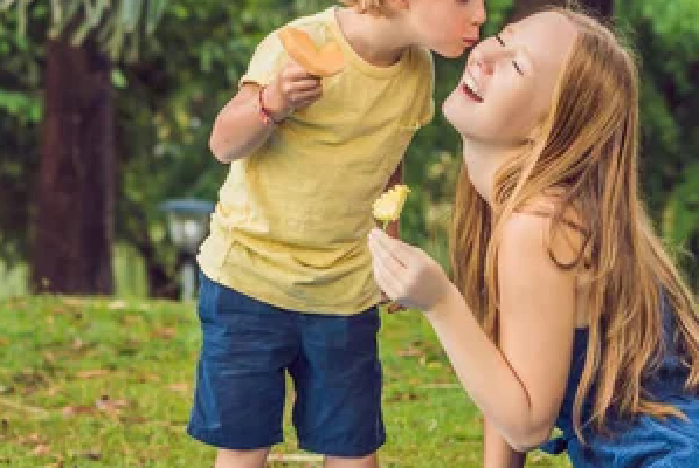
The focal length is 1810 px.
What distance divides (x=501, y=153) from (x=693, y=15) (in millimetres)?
11247

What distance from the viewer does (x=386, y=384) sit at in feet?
22.0

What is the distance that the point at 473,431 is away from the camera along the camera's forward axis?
582 cm

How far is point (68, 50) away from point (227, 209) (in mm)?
7055

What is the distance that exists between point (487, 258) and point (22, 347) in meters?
4.44

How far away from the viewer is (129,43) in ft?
44.4

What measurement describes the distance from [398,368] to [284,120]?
3766mm

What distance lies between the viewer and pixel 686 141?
1513 cm

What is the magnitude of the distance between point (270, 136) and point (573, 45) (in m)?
0.61

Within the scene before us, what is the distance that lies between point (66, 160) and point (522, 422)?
7567mm

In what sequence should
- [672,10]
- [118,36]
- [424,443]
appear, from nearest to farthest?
[424,443] < [118,36] < [672,10]

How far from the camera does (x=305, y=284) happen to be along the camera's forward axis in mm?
3413

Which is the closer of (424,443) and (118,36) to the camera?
(424,443)

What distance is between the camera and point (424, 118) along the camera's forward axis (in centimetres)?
348

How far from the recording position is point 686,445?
10.1ft

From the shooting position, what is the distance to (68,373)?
6895mm

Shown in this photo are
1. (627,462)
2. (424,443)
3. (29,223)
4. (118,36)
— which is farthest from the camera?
(29,223)

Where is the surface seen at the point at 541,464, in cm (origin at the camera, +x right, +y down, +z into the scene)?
(56, 67, 529)

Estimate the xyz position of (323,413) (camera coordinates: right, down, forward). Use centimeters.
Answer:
(-5, 34, 349)

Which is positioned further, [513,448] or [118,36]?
[118,36]

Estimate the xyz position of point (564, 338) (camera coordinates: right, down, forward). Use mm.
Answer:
(369, 178, 3096)

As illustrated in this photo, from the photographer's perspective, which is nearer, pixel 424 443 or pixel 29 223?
pixel 424 443

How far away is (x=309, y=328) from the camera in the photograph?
11.4ft
